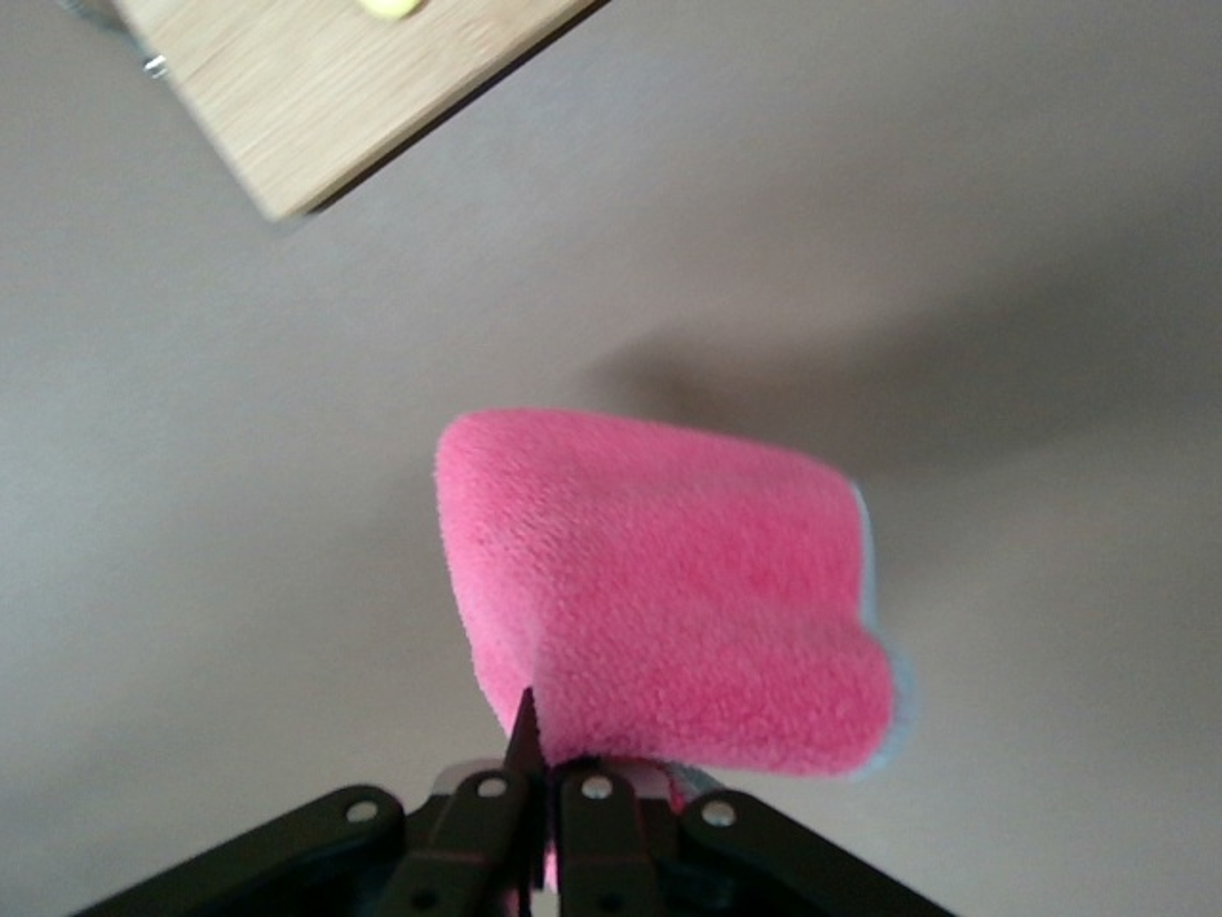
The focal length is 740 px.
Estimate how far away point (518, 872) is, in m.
0.110
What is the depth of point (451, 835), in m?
0.101
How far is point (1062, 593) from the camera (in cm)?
30.5
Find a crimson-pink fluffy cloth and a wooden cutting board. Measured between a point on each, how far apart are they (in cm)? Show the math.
Crimson-pink fluffy cloth: pixel (663, 577), depth ≈ 14.6 cm
Wooden cutting board: pixel (302, 90), depth ≈ 25.8 cm
Difference across the image ≈ 19.5 cm
Depth difference = 25.8 - 14.6 = 11.2 cm
Total distance = √(difference across the image² + depth difference²) = √(19.5² + 11.2²) = 22.5 cm
